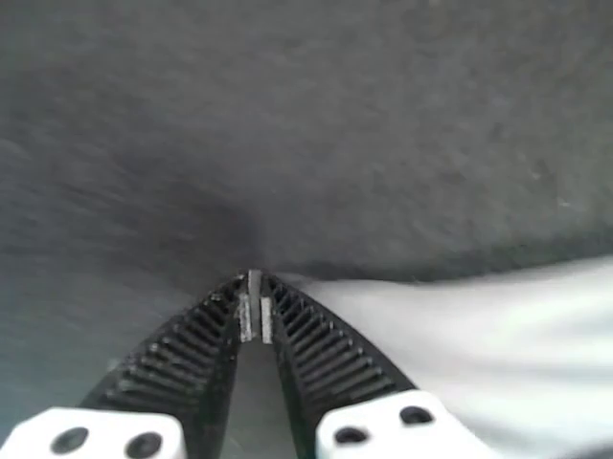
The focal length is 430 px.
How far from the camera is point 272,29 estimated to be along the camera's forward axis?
0.105m

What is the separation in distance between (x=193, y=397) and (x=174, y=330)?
20 millimetres

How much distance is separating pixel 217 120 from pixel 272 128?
0.56 inches

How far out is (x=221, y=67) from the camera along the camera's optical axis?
10.8cm

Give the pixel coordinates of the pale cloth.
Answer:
(479, 326)

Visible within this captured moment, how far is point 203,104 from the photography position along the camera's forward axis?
0.111 meters

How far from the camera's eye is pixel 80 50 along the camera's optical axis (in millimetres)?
107

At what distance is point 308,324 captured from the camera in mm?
103

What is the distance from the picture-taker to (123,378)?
8.5cm

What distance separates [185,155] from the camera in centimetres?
11.6

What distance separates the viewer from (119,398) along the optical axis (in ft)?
0.264

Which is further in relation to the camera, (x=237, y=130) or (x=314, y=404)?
(x=237, y=130)

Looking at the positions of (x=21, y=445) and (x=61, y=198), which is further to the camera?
(x=61, y=198)

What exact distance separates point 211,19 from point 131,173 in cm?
4.5

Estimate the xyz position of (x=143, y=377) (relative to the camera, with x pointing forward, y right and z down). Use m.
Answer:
(0.086, -0.030, 0.030)

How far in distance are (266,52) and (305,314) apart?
6.5 cm

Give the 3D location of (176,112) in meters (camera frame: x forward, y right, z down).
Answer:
(0.112, -0.031, -0.029)
